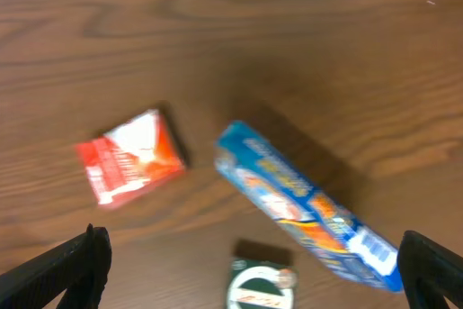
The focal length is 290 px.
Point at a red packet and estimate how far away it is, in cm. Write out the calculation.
Position in the image: (131, 159)
Edges: (89, 180), (171, 139)
Size in pixels = √((171 − 89)² + (180 − 139)²) = 92 px
Real size ≈ 8.5 cm
Distance from the camera = focal length × real size / size in pixels = 290 × 8.5 / 92 = 26.8 cm
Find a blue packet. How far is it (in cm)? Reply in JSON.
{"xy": [349, 247], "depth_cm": 20.9}
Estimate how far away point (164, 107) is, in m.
0.335
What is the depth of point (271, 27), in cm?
37.2
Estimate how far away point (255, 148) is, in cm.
22.0
